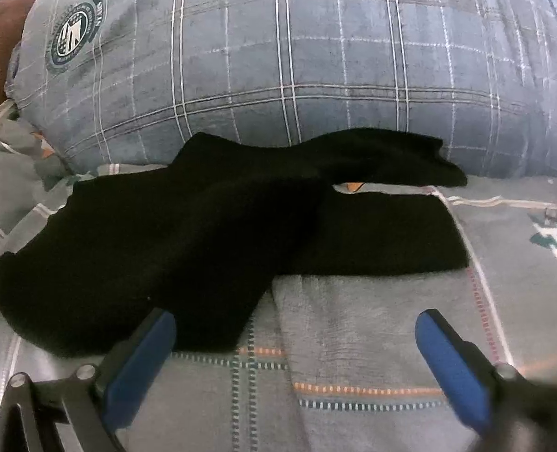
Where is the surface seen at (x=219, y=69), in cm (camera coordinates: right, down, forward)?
(-8.5, -21.6, 34.8)

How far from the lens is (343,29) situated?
312 millimetres

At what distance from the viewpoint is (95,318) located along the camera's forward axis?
16.9 centimetres

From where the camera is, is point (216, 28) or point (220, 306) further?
point (216, 28)

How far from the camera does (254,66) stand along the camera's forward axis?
34.3 cm

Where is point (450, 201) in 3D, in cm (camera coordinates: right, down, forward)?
(19.0, -2.7, 27.6)

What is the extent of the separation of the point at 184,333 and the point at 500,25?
1.865 ft

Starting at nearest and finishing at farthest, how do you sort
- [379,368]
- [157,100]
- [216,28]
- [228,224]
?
[379,368] < [228,224] < [216,28] < [157,100]

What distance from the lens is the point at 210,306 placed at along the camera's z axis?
0.178 m

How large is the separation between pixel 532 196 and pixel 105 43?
27.57 inches

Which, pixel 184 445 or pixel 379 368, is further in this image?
pixel 379 368

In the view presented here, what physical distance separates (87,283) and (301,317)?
17.8 centimetres

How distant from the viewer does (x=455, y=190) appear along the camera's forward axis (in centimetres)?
29.9

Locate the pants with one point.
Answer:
(177,242)

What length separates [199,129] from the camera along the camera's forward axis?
0.387 meters

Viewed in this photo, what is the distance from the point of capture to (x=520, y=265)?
0.621 feet

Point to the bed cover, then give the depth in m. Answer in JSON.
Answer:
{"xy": [358, 348], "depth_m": 0.159}

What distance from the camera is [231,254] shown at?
0.195 m

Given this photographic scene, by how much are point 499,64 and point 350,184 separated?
0.322m
